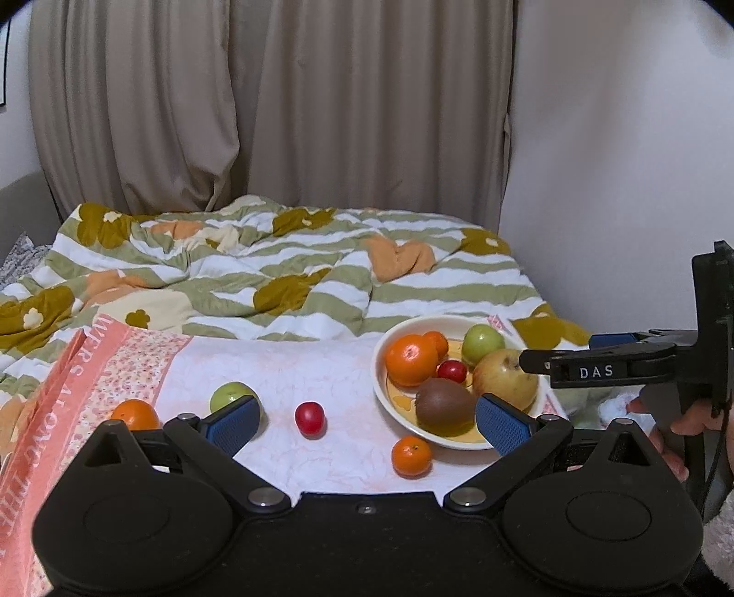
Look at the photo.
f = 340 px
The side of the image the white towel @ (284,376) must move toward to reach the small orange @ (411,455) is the right.
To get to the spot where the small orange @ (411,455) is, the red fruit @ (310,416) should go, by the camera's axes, 9.5 centimeters to the right, 2.6 centimeters down and 3.5 centimeters back.
